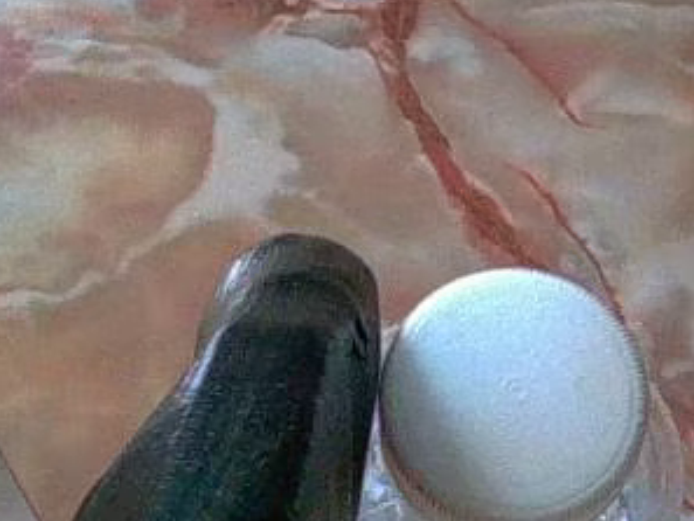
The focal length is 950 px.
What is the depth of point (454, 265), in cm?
23.5
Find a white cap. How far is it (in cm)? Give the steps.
Position in the image: (512, 379)
Edge pixels: (382, 410), (646, 410)
Span in pixels = 646 - 382 = 264 px
Real span ≈ 2.7 cm
Distance from the camera = focal length · real span / span in pixels = 950 · 2.7 / 264 = 9.7 cm
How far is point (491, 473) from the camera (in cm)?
9.4
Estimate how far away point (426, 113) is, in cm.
25.7
